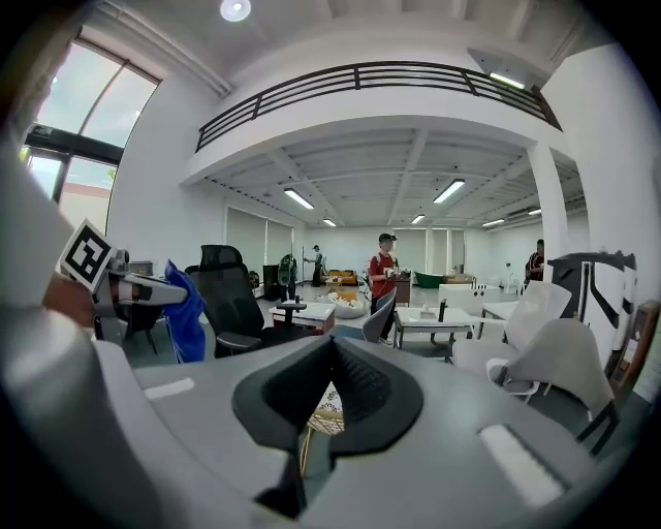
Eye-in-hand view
dist point <273, 180> to point <450, 230>? Report lengths in m.
About 5.56 metres.
How far is point <253, 235> from me, looking through this camera? Report lengths in m.
About 4.27 metres.
Where in the image do you see a black chair, and how far from the camera (in m)?
<229, 300>, 0.92 metres
